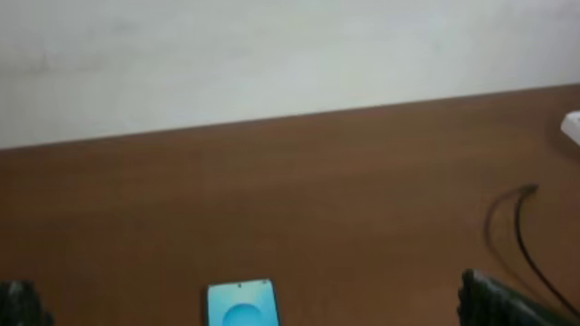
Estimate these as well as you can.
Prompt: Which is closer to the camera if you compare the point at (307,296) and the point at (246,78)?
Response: That's the point at (307,296).

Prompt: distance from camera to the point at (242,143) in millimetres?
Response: Roughly 645 mm.

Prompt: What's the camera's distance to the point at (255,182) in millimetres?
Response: It's 584 mm away.

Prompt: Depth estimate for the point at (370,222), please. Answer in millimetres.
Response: That's 540 mm.

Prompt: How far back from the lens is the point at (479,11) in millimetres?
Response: Somewhere near 652 mm.

